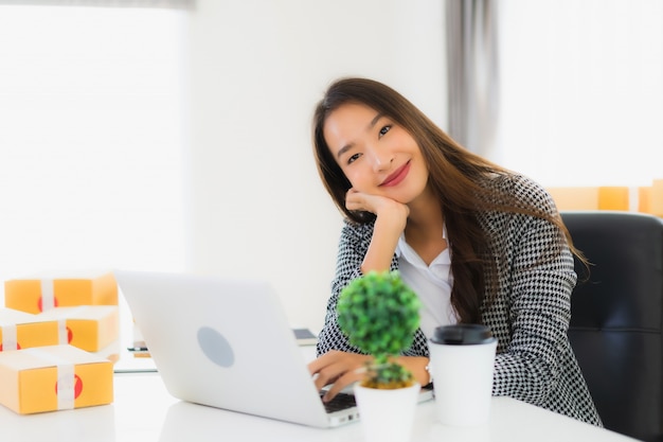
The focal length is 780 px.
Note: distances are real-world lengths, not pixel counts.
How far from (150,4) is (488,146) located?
5.98 ft

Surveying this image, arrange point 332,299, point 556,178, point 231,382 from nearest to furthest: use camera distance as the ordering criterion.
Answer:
point 231,382 → point 332,299 → point 556,178

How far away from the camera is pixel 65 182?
3922 millimetres

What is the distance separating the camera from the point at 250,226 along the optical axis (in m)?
4.06

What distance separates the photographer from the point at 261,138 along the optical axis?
405 cm

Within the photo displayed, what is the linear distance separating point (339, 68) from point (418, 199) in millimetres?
2600

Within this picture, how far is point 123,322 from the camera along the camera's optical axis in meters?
3.82

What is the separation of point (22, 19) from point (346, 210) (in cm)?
285

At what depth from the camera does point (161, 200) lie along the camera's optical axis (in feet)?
13.1

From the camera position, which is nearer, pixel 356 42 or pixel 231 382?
pixel 231 382

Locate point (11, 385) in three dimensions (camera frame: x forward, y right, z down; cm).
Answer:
(112, -46, 23)

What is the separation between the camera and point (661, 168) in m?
3.12

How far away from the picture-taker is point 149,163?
3.98 meters

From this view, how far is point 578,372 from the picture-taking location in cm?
138

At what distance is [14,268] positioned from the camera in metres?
3.88

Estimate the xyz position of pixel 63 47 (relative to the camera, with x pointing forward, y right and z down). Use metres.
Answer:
(3.90, -1.33, -0.86)

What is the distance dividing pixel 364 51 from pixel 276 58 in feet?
1.52

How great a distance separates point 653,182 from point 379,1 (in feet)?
5.75

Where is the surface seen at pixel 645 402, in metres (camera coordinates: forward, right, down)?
(1.37, 0.55, 0.32)

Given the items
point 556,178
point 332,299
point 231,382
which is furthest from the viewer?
point 556,178

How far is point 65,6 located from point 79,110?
1.69 ft

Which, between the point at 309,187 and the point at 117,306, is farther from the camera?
the point at 309,187

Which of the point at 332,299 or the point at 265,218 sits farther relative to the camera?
the point at 265,218
